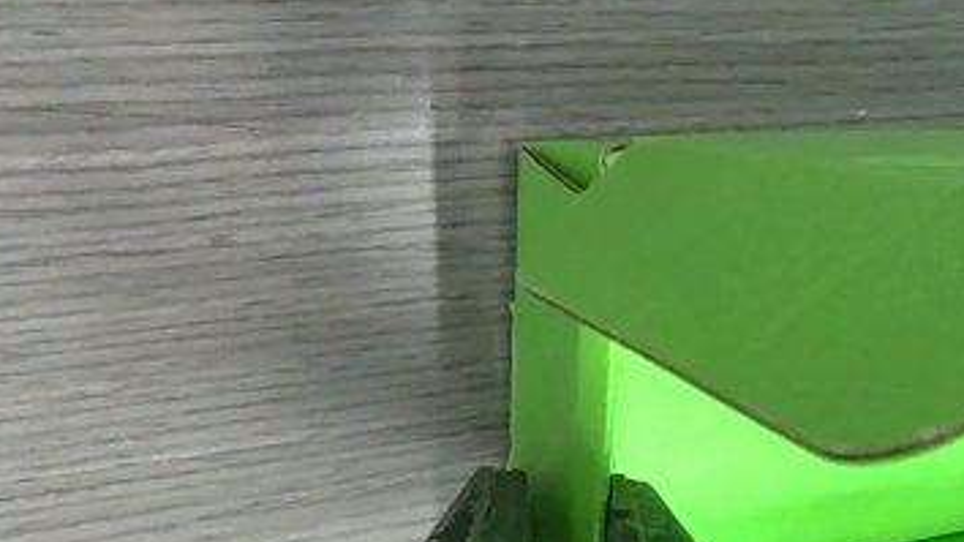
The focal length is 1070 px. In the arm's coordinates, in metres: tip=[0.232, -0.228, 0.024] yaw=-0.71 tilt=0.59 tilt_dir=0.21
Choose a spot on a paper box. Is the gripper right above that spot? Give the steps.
Paper box: at (848, 339)
Spot straight below the gripper: (564, 496)
Offset right in the image ≈ 0.003 m
Offset up in the image ≈ 0.044 m
Image right, in the arm's axes = (cos(yaw), sin(yaw)) = (cos(-0.71), sin(-0.71)) = (0.758, -0.652)
Image up, in the arm's axes = (-sin(yaw), cos(yaw)) = (0.652, 0.758)
Move = offset right × image right + offset up × image up = 0.003 × (0.758, -0.652) + 0.044 × (0.652, 0.758) = (0.031, 0.031) m
Target = tip + move = (0.232, -0.228) + (0.031, 0.031) = (0.263, -0.197) m
Length of the move = √(0.031² + 0.031²) = 0.044 m
Lined up (within 0.02 m)? 0.044 ≥ 0.02, so no
